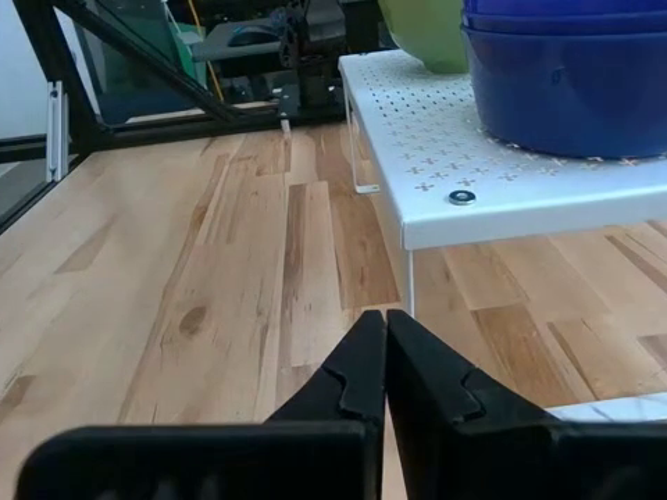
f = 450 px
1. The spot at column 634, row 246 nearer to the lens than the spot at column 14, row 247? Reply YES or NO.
YES
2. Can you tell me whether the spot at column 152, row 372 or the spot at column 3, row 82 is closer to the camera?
the spot at column 152, row 372
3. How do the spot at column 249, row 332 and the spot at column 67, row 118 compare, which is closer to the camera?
the spot at column 249, row 332
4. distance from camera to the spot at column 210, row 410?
10.4in
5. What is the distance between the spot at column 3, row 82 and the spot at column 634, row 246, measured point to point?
102.7in
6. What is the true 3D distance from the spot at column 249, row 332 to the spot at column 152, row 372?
2.6in
